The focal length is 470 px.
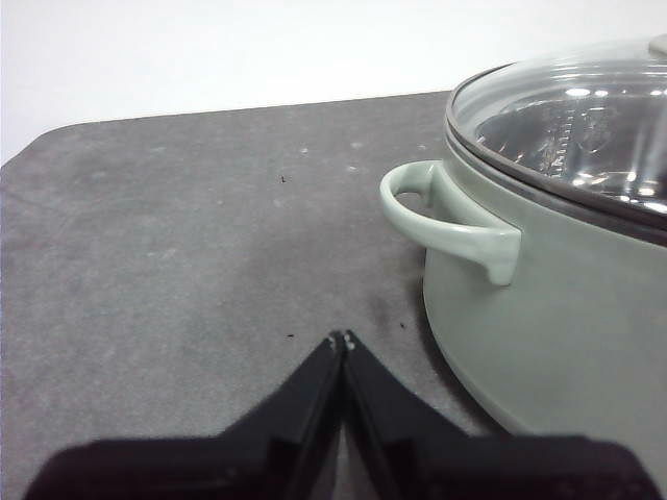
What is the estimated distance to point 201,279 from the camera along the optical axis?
0.360m

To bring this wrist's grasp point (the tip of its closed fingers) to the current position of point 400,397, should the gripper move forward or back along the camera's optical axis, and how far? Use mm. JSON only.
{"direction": "back", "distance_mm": 41}

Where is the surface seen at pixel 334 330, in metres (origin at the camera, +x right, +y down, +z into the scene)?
(-0.005, 0.052, 0.305)

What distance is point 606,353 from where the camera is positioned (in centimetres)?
16.5

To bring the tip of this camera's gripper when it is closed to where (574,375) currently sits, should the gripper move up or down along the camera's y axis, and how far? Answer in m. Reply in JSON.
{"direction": "down", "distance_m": 0.020}

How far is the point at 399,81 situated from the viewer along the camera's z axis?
2.430 feet

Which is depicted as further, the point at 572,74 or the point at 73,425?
the point at 572,74

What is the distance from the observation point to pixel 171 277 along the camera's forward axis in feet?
1.191

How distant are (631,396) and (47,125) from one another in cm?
79.9

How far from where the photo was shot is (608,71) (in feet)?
0.967

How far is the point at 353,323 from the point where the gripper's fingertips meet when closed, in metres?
0.179

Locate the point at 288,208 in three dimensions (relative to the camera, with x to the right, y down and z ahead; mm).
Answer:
(-50, -40, 448)

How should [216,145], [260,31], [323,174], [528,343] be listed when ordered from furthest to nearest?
1. [260,31]
2. [216,145]
3. [323,174]
4. [528,343]

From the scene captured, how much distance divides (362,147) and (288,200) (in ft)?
0.501

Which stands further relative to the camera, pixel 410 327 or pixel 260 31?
pixel 260 31

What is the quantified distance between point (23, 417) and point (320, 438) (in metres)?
0.244

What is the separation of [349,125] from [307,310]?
380mm

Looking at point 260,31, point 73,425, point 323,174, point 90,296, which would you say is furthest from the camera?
point 260,31

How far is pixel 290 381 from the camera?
3.92 inches

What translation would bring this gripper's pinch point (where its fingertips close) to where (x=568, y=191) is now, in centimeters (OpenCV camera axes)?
(7.4, -4.6, 2.2)

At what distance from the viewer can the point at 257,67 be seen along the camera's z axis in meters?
0.701

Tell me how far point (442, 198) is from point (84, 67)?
660 mm

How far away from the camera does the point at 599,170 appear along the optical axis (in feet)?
1.016

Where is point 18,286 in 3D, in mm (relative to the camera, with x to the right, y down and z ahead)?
(-246, 28, 362)

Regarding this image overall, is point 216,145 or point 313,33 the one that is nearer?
point 216,145

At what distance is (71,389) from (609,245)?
0.931ft

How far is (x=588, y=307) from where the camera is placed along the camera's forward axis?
0.163 m
